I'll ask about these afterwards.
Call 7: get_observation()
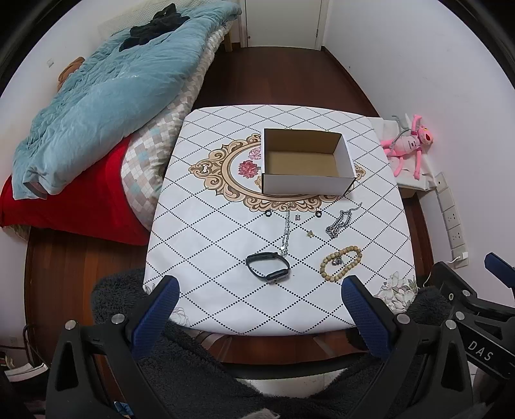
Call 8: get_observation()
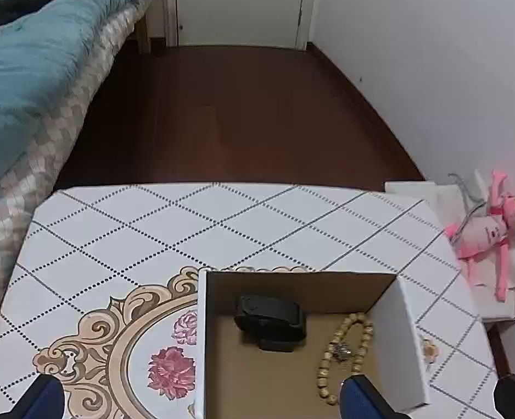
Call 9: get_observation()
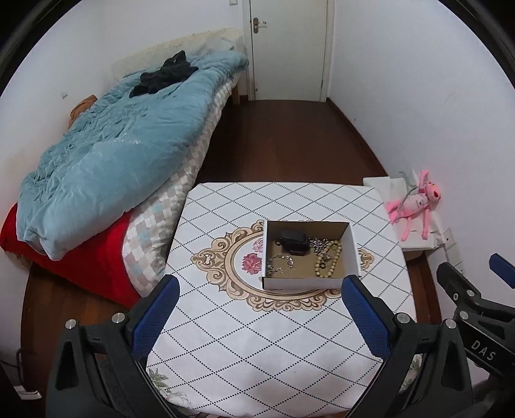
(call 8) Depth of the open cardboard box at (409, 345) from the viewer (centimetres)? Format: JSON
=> {"result_cm": 24.8}
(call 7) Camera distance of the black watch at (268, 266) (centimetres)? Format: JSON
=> {"result_cm": 34.7}
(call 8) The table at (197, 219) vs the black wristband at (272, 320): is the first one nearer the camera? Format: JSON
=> {"result": false}
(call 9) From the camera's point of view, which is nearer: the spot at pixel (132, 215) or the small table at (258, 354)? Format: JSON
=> {"result": "small table at (258, 354)"}
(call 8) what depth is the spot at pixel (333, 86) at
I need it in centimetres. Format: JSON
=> {"result_cm": 185.0}
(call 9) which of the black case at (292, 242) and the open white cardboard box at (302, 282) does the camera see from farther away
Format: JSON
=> {"result": "black case"}
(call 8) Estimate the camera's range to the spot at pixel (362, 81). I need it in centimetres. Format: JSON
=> {"result_cm": 159.3}
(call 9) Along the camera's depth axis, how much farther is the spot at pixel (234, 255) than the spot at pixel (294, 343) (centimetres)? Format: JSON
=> {"result_cm": 11.6}
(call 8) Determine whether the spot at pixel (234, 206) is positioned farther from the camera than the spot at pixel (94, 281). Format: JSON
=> {"result": true}
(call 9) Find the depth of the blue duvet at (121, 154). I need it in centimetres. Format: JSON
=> {"result_cm": 41.1}
